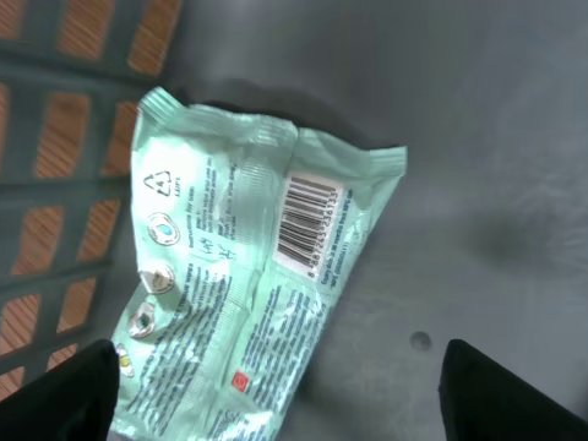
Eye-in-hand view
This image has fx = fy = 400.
In a straight line, how far is the teal packet at (262, 196) from the fingertips? (in cm) A rough figure will do.
~5 cm

